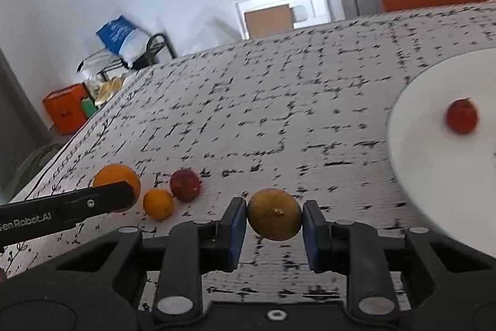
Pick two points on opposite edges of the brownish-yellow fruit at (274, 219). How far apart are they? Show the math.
Actual size ≈ 2.0 cm
Opposite edges: (274, 188), (274, 240)
Size in pixels = 240 - 188 = 52 px
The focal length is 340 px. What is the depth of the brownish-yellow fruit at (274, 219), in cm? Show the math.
Distance = focal length * actual size / size in pixels = 340 * 2.0 / 52 = 13.1 cm
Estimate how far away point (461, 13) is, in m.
0.396
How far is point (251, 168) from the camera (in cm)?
27.1
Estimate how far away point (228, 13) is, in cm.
178.2
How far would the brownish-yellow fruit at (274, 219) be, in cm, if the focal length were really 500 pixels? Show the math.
Distance = focal length * actual size / size in pixels = 500 * 2.0 / 52 = 19.2 cm
